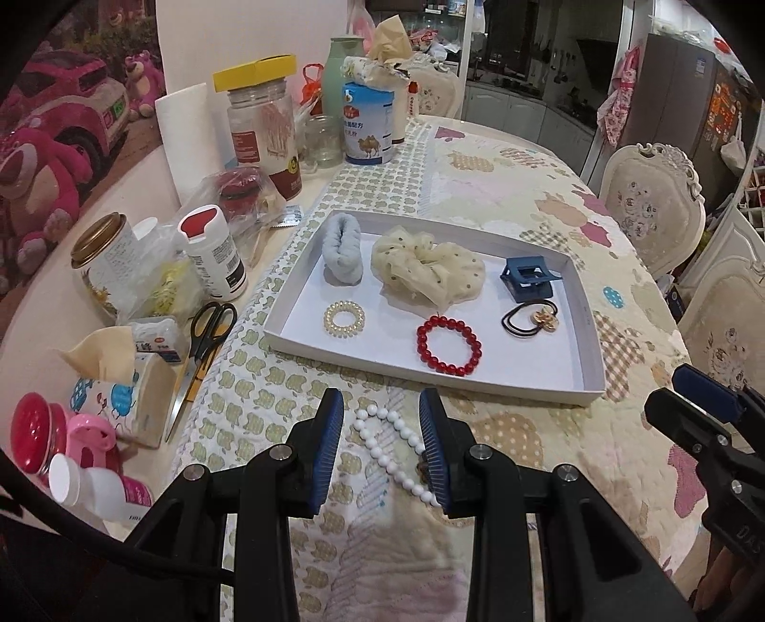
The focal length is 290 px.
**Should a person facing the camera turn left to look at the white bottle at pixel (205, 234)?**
no

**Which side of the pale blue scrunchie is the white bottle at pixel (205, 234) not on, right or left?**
right

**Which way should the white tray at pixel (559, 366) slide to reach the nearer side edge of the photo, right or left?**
right

